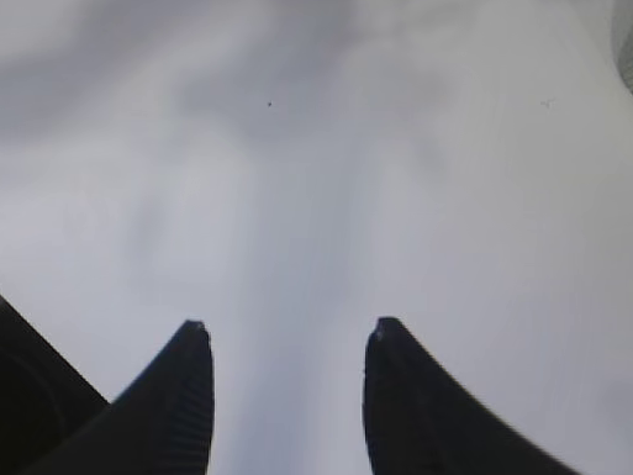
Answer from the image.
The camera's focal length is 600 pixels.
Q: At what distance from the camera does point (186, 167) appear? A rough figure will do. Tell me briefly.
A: Its depth is about 40 cm.
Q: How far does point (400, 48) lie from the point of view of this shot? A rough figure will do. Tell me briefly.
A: Looks like 41 cm.
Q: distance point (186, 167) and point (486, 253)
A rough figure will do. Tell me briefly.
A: Roughly 21 cm in a straight line.
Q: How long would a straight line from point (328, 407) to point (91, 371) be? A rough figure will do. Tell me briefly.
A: Approximately 15 cm.
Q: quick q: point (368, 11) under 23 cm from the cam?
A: Nope.
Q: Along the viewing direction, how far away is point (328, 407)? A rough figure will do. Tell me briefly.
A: About 39 cm.
